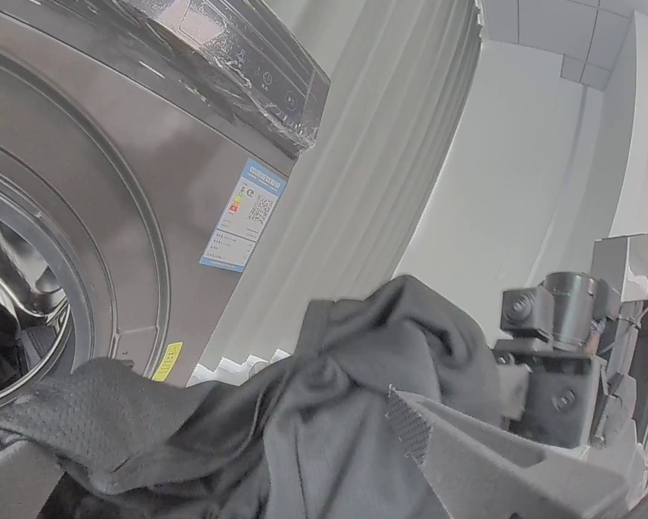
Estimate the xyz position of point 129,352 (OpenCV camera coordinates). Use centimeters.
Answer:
(-18.4, 9.5, 25.9)

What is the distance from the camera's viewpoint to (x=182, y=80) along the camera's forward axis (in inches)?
7.10

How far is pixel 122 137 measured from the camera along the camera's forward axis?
16.7 centimetres

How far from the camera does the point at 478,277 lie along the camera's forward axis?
2.317 meters

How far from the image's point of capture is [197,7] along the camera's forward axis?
162mm

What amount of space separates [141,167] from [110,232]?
0.056 meters

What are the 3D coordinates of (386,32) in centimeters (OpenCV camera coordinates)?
(29.1, -86.8, 107.2)

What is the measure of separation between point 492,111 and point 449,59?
81.3 centimetres

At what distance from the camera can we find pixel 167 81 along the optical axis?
0.566ft

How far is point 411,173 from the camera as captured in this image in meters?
1.905

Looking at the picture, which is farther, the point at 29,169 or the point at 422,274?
the point at 422,274

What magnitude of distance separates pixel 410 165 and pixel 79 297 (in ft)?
6.164

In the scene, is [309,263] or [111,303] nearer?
[111,303]

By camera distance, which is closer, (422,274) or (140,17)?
(140,17)

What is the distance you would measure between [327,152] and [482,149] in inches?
71.62

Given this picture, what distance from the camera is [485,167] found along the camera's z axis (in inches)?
91.80

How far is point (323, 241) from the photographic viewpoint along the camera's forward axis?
4.495 ft

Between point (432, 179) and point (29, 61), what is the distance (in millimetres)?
2499

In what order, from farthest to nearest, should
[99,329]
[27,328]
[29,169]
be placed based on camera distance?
[27,328], [99,329], [29,169]

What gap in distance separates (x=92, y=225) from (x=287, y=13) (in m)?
0.794

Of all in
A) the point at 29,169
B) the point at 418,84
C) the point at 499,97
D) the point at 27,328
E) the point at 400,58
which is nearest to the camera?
the point at 29,169

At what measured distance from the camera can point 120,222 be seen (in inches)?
7.78

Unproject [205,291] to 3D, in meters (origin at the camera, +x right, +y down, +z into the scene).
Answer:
(-0.117, 0.033, 0.296)
